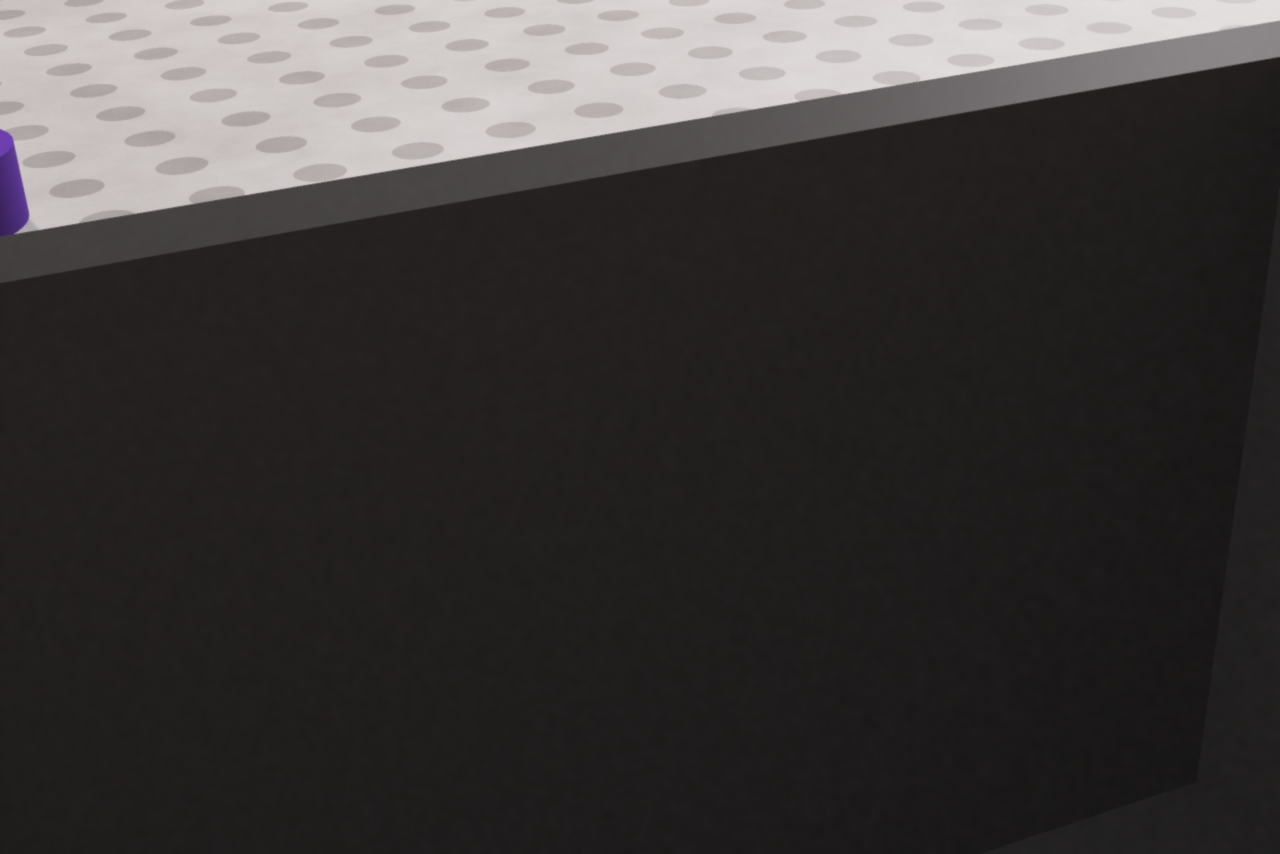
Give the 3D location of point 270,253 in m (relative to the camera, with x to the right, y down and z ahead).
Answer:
(-0.038, -0.018, 0.180)

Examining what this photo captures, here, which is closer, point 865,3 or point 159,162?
point 159,162

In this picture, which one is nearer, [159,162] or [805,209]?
[805,209]

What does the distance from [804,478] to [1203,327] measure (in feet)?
0.198

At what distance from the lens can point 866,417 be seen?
219mm

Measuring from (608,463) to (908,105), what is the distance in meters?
0.056

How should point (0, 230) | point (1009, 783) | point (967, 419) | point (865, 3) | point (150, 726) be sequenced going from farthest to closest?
1. point (865, 3)
2. point (0, 230)
3. point (1009, 783)
4. point (967, 419)
5. point (150, 726)

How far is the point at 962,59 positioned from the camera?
634 mm

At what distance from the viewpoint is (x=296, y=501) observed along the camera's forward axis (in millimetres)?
194

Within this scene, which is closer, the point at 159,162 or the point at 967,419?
the point at 967,419

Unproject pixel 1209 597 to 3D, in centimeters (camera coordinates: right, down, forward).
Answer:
(8.4, 2.5, 25.8)

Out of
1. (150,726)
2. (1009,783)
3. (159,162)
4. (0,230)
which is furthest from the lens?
(159,162)

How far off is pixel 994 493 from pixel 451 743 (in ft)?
0.258

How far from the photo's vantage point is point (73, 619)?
189 mm

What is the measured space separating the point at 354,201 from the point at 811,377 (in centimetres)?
6.1

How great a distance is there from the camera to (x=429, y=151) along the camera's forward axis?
567mm

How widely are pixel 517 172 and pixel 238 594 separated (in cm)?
5.7

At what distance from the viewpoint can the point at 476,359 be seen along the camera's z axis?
0.639 ft

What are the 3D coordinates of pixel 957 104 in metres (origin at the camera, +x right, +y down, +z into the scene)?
(0.038, -0.038, 0.208)

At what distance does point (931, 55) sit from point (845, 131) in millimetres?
458

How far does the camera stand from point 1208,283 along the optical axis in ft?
0.760

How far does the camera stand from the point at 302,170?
0.556 metres

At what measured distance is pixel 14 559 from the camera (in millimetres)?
184
